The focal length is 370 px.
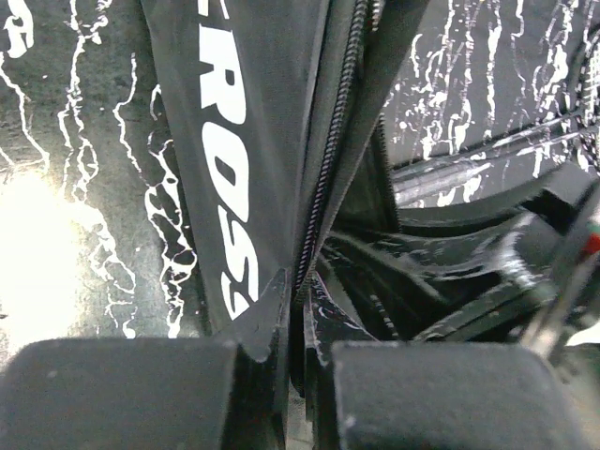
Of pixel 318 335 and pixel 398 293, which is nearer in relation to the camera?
pixel 318 335

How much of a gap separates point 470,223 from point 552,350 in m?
0.053

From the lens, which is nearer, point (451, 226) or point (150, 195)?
point (451, 226)

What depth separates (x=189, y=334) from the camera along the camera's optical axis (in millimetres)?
303

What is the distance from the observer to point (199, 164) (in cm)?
25.1

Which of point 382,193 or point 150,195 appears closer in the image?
point 382,193

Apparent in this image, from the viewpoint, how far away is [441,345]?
33mm

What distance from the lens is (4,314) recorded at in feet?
0.803

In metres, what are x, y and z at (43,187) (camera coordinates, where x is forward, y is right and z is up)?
(0.243, -0.173, 0.027)

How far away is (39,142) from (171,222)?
0.099 m

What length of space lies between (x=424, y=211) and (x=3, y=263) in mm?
266

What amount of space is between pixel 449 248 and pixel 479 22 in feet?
1.205

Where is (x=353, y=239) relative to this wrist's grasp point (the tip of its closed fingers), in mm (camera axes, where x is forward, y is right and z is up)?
(10, 25, 14)

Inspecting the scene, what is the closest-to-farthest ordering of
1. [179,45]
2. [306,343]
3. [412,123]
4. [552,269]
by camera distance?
[306,343] < [552,269] < [179,45] < [412,123]

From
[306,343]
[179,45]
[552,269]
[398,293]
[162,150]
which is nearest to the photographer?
[306,343]

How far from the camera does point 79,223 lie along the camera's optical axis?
255 millimetres

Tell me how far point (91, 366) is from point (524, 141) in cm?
52.0

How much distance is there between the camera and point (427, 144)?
37.9 cm

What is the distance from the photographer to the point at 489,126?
415 millimetres

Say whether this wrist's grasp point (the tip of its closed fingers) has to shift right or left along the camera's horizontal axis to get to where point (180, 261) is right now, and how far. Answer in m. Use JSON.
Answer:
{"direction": "left", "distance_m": 0.094}

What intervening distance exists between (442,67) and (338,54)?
0.326 metres

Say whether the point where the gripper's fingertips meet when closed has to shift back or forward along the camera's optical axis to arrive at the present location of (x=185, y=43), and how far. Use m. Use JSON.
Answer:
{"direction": "forward", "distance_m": 0.075}

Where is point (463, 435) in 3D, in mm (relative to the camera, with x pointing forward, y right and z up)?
(28, 13, -16)

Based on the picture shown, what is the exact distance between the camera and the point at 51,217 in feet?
0.811

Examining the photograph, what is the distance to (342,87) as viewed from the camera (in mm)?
102

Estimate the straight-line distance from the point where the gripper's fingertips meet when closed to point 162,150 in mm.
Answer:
176

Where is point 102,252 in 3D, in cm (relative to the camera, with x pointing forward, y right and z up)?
(26.4, -14.5, -1.8)
